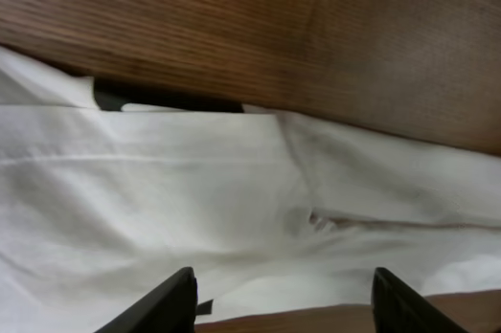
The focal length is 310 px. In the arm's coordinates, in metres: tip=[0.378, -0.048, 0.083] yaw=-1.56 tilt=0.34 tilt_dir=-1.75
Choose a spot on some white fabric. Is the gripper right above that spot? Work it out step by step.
White fabric: at (284, 201)
Spot straight below the gripper: (229, 152)
Offset right in the image: about 0.034 m
Offset up in the image: about -0.041 m
Image right, in the arm's axes = (cos(yaw), sin(yaw)) = (cos(-1.56), sin(-1.56)) = (0.011, -1.000)
Image up, in the arm's axes = (-sin(yaw), cos(yaw)) = (1.000, 0.011)
Move = offset right * image right + offset up * image up = 0.034 * (0.011, -1.000) + (-0.041) * (1.000, 0.011) = (-0.041, -0.034) m
Target = tip + move = (0.378, -0.048) + (-0.041, -0.034) = (0.337, -0.082) m
Length of the move = sqrt((-0.041)^2 + (-0.034)^2) = 0.053 m
Lined up (within 0.02 m)? 0.053 >= 0.02, so no
